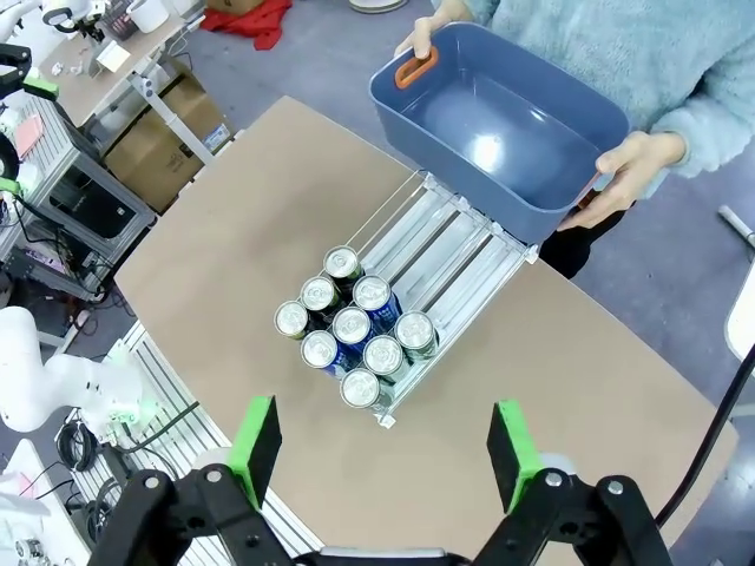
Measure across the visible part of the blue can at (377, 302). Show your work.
Real span ≈ 4.5 cm
Edges: (367, 312), (391, 290)
Span in the image = √((391 - 367)² + (312 - 290)²) = 33 px
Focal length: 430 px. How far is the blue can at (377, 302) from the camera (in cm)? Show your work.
Depth = focal length · real span / span in the image = 430 · 4.5 / 33 = 58.6 cm
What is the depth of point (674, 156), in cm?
40.6
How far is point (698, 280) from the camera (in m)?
1.441
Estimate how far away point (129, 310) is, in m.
1.920
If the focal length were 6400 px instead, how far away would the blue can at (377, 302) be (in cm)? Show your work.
Depth = focal length · real span / span in the image = 6400 · 4.5 / 33 = 872.7 cm
